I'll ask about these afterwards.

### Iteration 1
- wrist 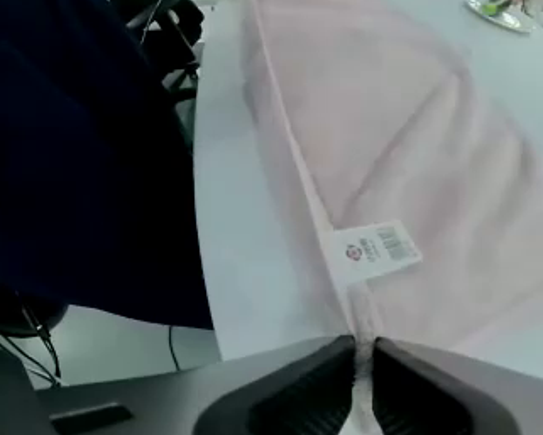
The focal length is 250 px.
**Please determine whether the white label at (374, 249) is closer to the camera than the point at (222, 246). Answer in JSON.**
{"value": true}

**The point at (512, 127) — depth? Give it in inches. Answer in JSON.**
{"value_in": 7.0}

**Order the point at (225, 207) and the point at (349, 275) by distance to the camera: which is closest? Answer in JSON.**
{"value": "point at (349, 275)"}

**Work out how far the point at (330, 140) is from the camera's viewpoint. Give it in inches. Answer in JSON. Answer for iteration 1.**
{"value_in": 8.4}


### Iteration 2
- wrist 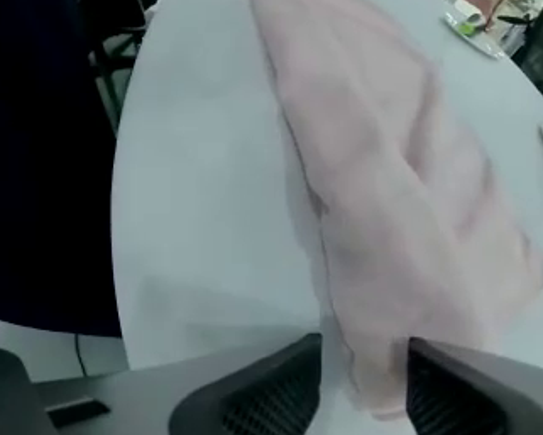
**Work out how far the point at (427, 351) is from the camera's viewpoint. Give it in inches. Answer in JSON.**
{"value_in": 2.9}

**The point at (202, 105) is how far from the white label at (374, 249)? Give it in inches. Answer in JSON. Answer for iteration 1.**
{"value_in": 9.1}

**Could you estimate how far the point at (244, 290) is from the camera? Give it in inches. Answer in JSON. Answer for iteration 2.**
{"value_in": 5.0}

